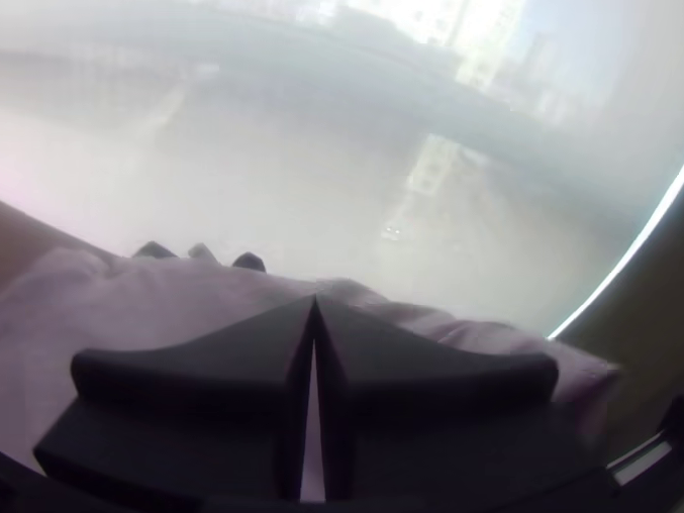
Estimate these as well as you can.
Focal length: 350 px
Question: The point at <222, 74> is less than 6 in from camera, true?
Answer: No

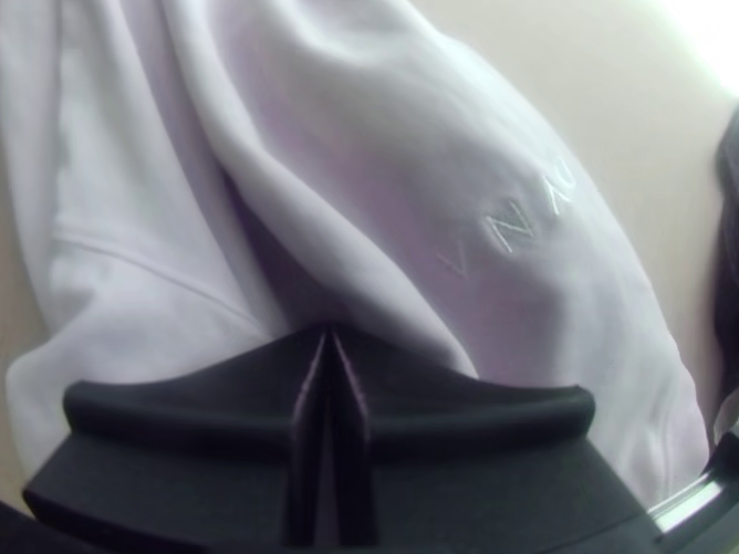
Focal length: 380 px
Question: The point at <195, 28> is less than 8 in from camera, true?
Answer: Yes

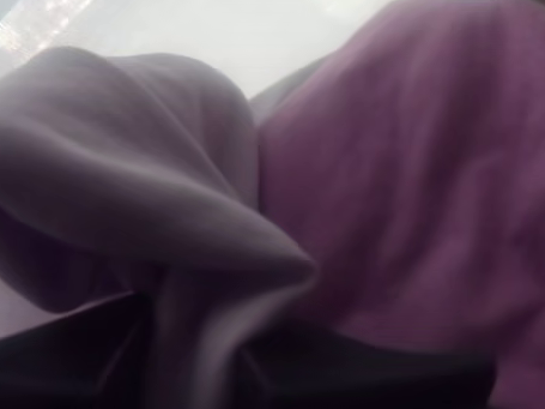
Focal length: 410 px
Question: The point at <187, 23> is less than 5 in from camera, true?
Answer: No

